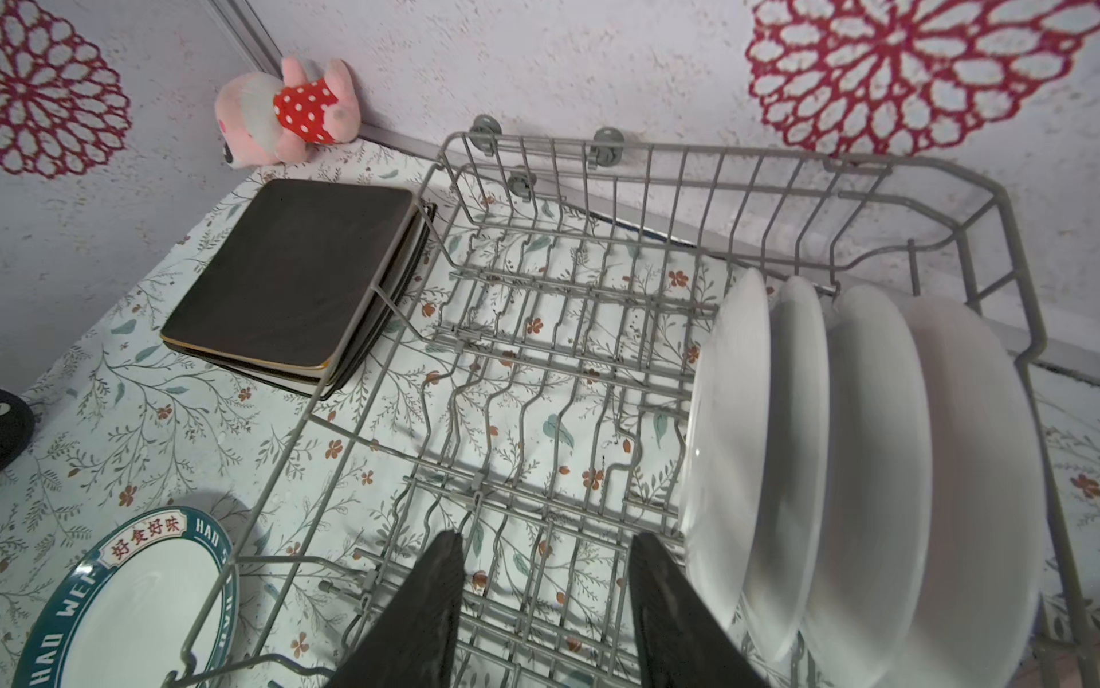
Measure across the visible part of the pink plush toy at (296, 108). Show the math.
Physical span ≈ 17.7 cm
Edge pixels: (219, 125), (355, 96)
Apparent span = √((355 − 219)² + (125 − 96)²) = 139 px
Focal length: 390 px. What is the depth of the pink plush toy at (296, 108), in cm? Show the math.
Distance = focal length × physical span / apparent span = 390 × 17.7 / 139 = 49.7 cm
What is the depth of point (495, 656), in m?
0.26
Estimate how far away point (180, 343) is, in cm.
36.0
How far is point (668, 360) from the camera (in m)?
0.34
